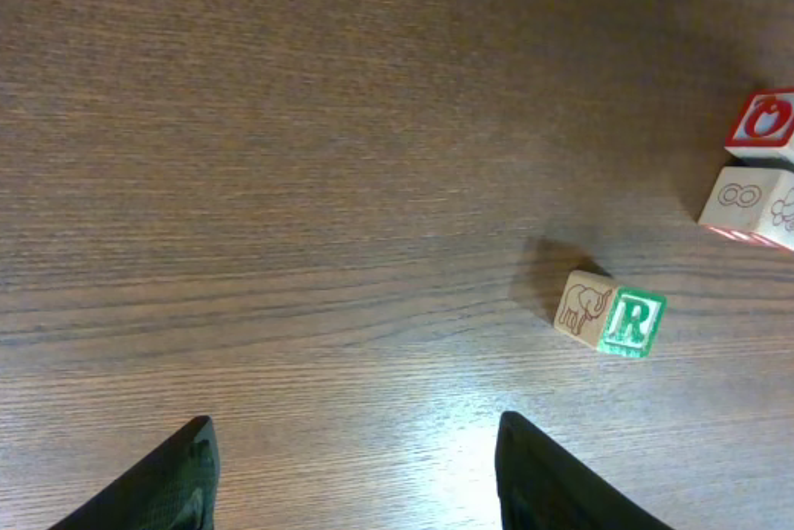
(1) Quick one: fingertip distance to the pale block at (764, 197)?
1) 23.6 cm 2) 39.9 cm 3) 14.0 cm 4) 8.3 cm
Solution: 1
